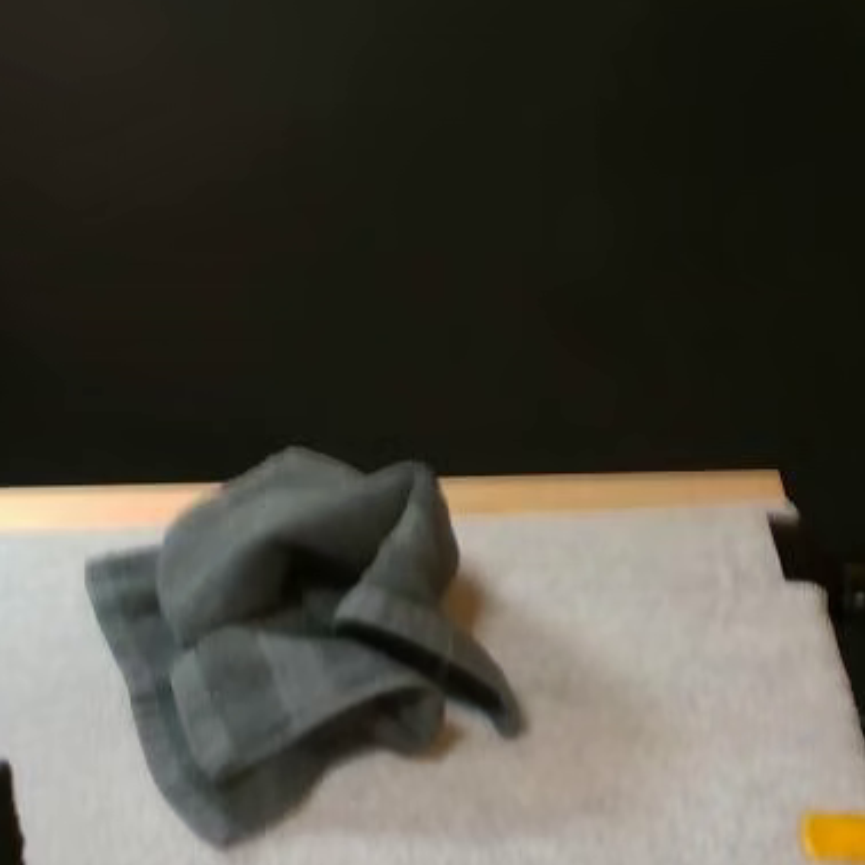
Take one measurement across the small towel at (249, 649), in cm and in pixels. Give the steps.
Real size ≈ 18.8 cm
Endpoints: (131, 695), (456, 571)
Size in the image = √((456 − 131)² + (695 − 571)²) = 348 px
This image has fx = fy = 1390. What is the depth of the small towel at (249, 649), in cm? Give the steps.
Distance = focal length × real size ÷ size in the image = 1390 × 18.8 ÷ 348 = 75.1 cm
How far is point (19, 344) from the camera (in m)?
1.424
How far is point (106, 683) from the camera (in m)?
0.767
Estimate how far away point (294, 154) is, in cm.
128.7
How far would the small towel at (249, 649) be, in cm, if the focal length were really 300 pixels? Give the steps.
Distance = focal length × real size ÷ size in the image = 300 × 18.8 ÷ 348 = 16.2 cm
